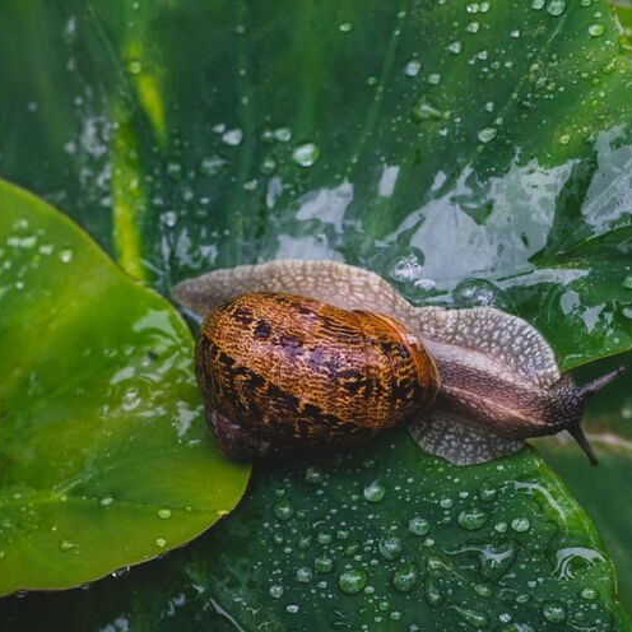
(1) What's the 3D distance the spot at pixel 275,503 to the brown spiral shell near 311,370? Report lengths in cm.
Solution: Around 1.9 cm
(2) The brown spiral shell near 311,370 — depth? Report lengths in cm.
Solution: Around 17.5 cm
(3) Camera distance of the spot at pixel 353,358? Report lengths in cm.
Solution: Around 17.7 cm
